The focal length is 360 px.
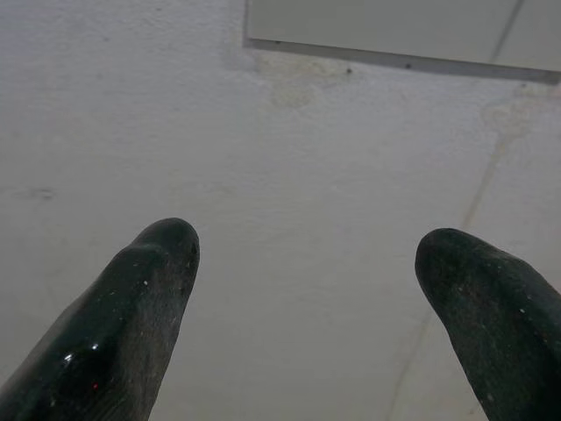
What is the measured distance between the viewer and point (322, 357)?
51.6 cm

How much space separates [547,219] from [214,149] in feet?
1.280

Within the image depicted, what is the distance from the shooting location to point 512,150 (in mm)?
365

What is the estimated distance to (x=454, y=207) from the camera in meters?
0.397

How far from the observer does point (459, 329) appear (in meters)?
0.084

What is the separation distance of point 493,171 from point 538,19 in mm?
143

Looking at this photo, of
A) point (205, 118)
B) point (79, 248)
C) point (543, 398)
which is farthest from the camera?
point (79, 248)

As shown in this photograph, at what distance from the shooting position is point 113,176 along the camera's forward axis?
1.122ft

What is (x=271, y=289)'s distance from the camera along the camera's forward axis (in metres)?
0.438

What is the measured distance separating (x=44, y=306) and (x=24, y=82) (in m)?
0.266

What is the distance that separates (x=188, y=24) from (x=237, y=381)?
470mm

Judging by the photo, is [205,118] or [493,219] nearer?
[205,118]

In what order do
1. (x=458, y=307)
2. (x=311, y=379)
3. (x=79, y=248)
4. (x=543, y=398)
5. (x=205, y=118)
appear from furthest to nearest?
(x=311, y=379) → (x=79, y=248) → (x=205, y=118) → (x=458, y=307) → (x=543, y=398)

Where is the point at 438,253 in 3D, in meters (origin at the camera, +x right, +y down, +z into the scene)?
(0.041, 0.012, 0.095)

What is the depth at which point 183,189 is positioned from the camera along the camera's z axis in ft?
1.169

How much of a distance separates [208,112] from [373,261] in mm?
256

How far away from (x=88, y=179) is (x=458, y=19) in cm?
35.7

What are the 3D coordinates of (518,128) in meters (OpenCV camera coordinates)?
(0.232, -0.079, 0.352)

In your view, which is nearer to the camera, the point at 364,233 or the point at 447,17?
the point at 447,17

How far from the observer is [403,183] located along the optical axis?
14.80 inches

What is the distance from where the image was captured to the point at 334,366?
1.732ft

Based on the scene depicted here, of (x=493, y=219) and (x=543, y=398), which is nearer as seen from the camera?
(x=543, y=398)

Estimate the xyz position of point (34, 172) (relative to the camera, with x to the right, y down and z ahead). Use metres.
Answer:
(-0.233, -0.034, 0.332)
